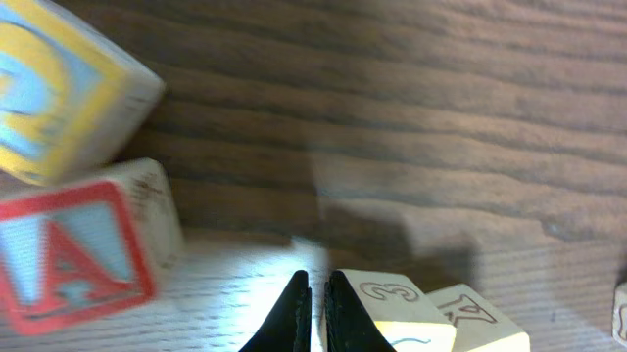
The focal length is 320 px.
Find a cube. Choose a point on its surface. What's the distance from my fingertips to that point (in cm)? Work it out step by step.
Where the fingertips would meet: at (312, 288), depth ≈ 9.5 cm
Cube: at (92, 239), depth ≈ 6.6 cm
Ahead = object depth − fingertip depth = 6.6 − 9.5 = -2.9 cm
Right of the fingertips ≈ -4.6 cm
Down from the fingertips ≈ -2.1 cm
Straight-line distance = √(ahead² + right² + down²) = √((-2.9)² + (-4.6)² + (-2.1)²) = 5.8 cm
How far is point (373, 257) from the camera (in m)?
0.116
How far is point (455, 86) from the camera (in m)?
0.110
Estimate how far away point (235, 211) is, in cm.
10.2
